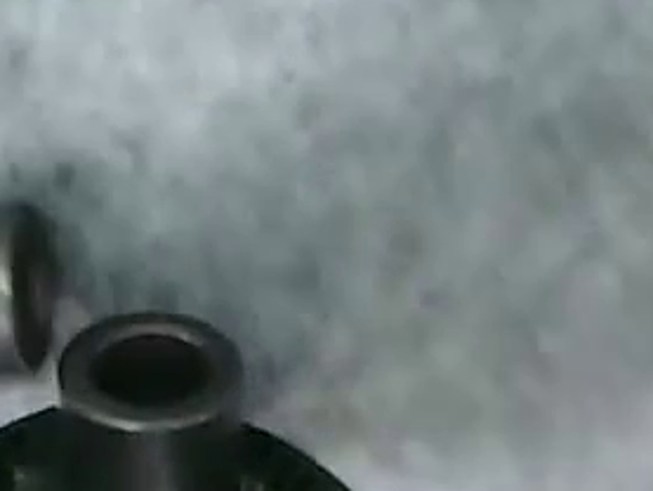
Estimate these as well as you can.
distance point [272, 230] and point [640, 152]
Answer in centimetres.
3.7

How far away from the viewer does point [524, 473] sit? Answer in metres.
0.134

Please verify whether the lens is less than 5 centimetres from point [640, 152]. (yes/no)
no

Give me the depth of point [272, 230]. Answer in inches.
4.4

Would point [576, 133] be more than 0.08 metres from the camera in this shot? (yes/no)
yes

